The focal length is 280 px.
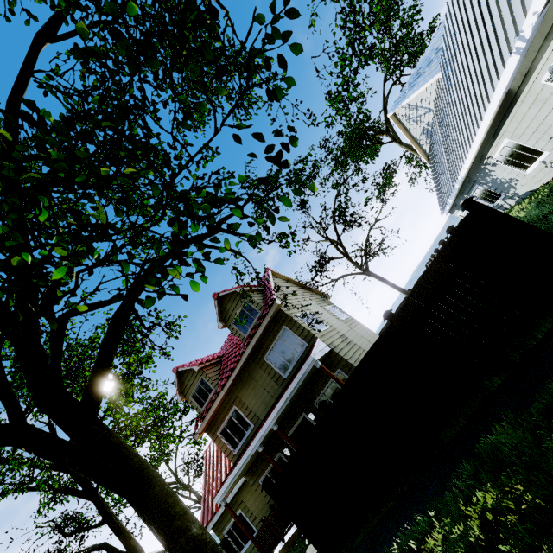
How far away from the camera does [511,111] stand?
8422mm

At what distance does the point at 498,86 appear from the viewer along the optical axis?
7.24m

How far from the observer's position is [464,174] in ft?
42.1

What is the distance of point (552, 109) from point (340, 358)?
33.6 ft

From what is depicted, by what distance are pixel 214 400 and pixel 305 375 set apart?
21.8ft

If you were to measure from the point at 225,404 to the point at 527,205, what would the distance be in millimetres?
16413

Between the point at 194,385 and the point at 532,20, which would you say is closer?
the point at 532,20

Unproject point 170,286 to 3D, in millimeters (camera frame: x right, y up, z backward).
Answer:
(-1243, -117, -3246)

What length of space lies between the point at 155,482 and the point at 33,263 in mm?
4116

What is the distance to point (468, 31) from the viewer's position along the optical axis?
27.0ft

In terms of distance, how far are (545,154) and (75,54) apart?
43.0 ft

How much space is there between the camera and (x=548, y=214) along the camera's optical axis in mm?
7828

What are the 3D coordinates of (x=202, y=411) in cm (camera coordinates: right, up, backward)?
(-395, -723, -1477)

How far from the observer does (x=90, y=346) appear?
11.3 metres

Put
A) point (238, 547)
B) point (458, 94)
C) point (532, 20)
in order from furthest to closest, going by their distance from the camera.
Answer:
point (238, 547), point (458, 94), point (532, 20)

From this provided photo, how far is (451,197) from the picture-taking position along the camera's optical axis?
16.4 meters

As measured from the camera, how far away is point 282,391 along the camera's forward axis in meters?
11.5

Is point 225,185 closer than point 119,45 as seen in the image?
No

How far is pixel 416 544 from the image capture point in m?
3.97

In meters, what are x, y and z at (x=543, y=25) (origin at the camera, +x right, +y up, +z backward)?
(5.61, 5.28, -5.82)

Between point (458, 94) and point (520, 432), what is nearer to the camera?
point (520, 432)

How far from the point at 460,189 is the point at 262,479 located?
1868 cm

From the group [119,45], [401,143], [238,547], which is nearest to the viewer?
[119,45]
